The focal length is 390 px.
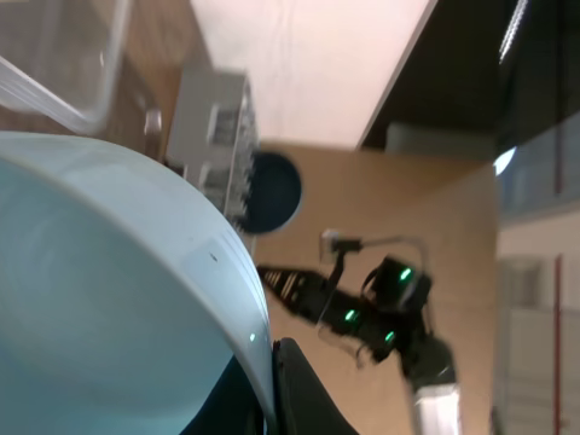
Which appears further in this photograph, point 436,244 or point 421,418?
point 436,244

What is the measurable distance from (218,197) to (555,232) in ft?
7.873

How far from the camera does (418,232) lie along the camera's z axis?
3.757ft

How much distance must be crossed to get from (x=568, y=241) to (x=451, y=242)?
5.111 feet

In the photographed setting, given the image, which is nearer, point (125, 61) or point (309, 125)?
point (125, 61)

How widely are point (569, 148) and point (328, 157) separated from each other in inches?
66.04

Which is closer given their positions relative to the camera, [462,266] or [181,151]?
[181,151]

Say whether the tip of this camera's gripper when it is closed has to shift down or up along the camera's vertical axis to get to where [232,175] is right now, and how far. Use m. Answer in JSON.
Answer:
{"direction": "up", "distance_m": 0.096}

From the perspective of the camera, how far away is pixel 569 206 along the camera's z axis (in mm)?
2211

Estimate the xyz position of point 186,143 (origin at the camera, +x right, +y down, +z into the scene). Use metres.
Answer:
(-0.153, -0.109, 0.570)

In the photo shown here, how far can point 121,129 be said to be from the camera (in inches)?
16.30

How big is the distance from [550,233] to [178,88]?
2453mm

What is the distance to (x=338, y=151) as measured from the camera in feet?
3.828

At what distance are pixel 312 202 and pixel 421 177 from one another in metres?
0.325

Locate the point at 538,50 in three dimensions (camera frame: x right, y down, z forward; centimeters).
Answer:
(111.7, -75.6, 183.6)

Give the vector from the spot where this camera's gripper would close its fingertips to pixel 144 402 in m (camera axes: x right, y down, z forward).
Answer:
(-0.043, 0.031, 0.038)

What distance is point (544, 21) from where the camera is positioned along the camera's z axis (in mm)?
1830

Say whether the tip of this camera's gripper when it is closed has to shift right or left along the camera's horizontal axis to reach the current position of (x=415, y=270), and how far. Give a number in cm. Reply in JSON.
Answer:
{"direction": "right", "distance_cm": 17.2}

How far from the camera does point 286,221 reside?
2.762ft

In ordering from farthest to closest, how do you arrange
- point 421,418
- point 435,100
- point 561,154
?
point 561,154 > point 435,100 > point 421,418

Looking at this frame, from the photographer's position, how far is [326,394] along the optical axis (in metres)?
0.065

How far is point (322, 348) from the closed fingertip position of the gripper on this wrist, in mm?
1032

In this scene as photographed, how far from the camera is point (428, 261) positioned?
1143 mm

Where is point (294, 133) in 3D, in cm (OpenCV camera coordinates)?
(1.0, -23.7, 111.5)

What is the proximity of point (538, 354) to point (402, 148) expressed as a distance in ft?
6.998

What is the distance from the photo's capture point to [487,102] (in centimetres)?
106.8

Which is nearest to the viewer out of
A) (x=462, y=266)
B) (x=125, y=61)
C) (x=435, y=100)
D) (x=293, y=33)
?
(x=125, y=61)
